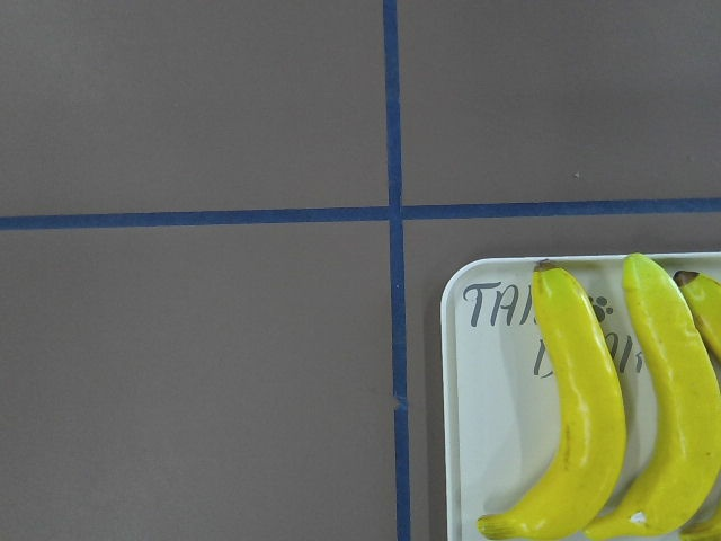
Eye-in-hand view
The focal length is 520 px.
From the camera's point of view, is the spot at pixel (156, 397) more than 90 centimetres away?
Nope.
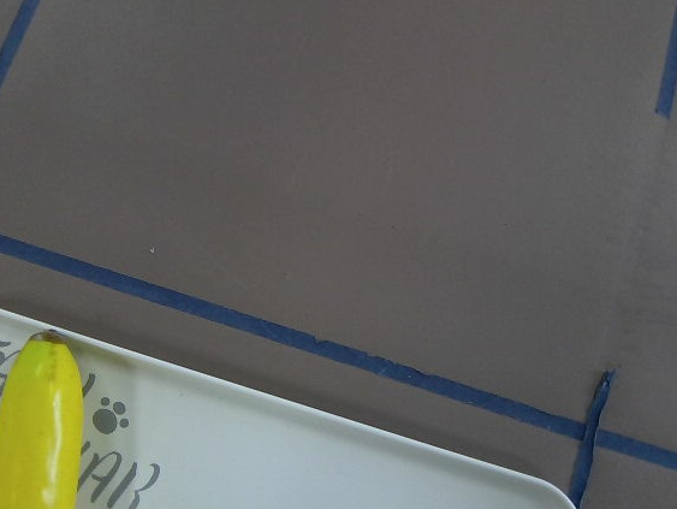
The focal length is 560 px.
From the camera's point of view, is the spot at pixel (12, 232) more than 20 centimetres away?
Yep.
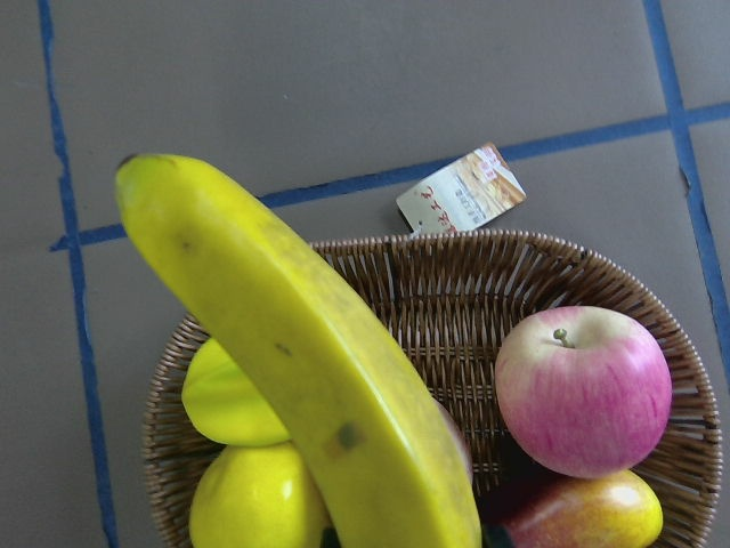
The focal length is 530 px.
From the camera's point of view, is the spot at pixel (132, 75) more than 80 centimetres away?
Nope.
